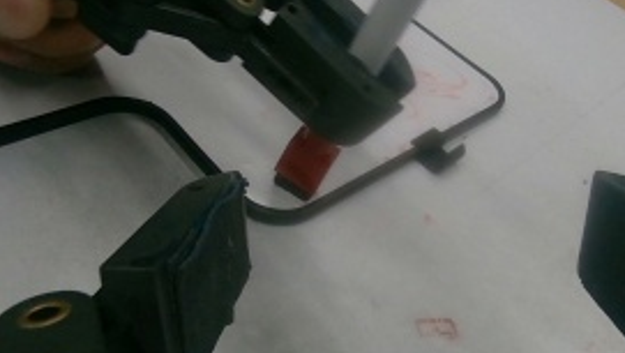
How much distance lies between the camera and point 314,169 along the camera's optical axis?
17.0 cm

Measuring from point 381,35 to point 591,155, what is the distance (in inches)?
6.65

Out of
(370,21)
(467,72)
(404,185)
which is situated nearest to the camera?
(370,21)

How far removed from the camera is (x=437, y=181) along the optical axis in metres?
0.21

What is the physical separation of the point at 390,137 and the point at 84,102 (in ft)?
0.40

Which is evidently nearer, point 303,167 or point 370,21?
point 370,21

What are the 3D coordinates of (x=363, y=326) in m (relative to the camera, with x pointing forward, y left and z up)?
(0.158, -0.016, -0.048)

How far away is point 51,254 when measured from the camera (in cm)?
15.7

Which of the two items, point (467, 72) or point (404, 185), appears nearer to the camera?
point (404, 185)

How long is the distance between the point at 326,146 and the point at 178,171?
0.06m

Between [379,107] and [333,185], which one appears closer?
[379,107]

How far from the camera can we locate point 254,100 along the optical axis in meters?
0.22

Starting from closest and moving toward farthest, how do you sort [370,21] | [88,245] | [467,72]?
[370,21] → [88,245] → [467,72]

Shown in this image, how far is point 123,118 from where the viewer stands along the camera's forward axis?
0.656ft

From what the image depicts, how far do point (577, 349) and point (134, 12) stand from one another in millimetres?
172

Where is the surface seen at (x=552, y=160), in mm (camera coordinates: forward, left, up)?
(233, -118, 8)

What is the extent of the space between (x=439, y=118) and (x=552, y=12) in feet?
0.61

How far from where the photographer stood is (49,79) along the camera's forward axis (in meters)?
0.20

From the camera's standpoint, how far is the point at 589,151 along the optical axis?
244 mm

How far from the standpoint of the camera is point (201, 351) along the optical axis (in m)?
0.08

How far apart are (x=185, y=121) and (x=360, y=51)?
92mm

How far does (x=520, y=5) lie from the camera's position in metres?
0.34

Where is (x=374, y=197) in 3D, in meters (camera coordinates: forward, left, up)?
(0.196, -0.025, -0.008)
